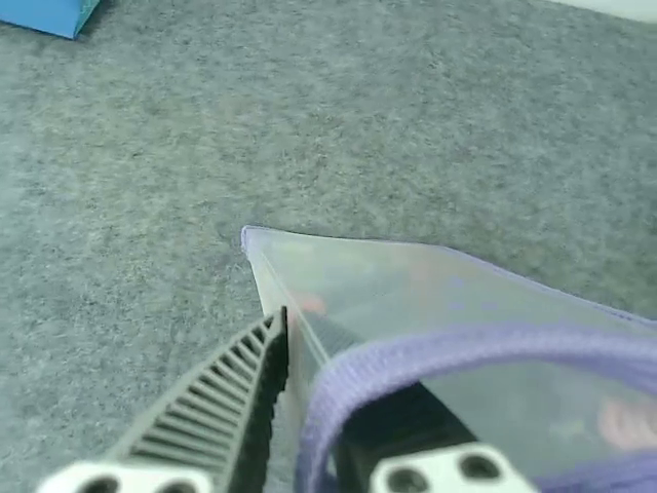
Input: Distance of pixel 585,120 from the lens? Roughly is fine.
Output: About 0.36 metres from the camera.
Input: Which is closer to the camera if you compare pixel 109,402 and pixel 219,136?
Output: Pixel 109,402.
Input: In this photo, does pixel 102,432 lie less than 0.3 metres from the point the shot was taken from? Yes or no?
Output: Yes
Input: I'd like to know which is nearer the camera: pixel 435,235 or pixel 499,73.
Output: Pixel 435,235, it seems.
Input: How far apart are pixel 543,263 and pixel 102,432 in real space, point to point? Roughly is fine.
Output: About 0.29 metres.
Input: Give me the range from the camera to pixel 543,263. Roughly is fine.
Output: It's 0.31 metres away.
